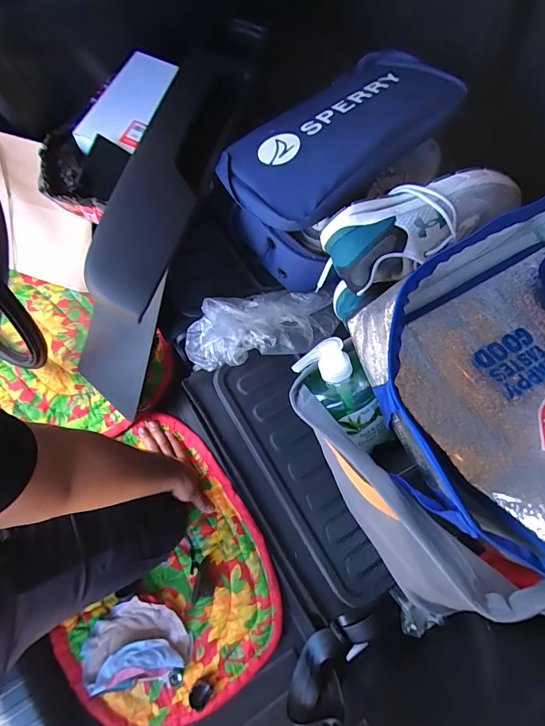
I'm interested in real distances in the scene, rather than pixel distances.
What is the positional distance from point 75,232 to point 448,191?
0.676 meters

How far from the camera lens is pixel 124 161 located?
0.632 metres

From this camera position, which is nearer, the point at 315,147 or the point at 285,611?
the point at 315,147

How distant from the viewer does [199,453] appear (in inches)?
29.35

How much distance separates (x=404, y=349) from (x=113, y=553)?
480 millimetres

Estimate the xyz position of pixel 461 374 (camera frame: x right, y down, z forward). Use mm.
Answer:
(209, 13, 428)

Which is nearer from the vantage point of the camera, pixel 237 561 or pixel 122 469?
pixel 122 469

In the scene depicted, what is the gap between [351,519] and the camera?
0.541 metres

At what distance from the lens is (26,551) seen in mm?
468

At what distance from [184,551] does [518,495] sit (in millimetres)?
568

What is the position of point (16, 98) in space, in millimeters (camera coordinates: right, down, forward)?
(-441, -456, 664)

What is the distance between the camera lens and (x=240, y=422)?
1.950ft

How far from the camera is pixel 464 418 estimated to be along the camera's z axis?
399 millimetres

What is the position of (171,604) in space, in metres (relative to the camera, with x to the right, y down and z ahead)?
(-0.173, 0.414, 0.661)

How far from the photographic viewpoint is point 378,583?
0.519m

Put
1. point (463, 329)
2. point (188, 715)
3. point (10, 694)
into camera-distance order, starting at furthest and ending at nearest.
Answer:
point (188, 715) → point (10, 694) → point (463, 329)

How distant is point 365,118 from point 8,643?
85.7 cm

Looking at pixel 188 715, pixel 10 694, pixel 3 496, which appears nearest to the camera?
pixel 3 496

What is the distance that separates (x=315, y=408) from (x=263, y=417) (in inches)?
6.71

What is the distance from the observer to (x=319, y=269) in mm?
584

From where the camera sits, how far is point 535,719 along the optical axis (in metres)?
0.338

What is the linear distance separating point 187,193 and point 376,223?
0.267 meters
